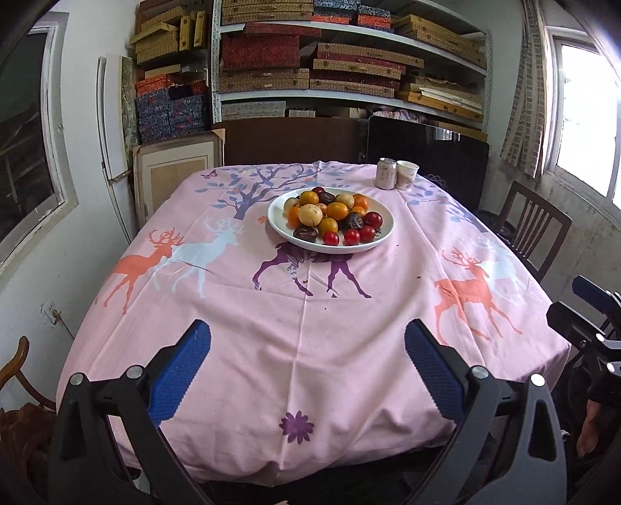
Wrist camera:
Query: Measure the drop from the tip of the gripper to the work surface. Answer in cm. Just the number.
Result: 13.0
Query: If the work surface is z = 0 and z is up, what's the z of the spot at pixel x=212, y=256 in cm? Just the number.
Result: 0.0
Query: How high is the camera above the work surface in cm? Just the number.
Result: 23.5
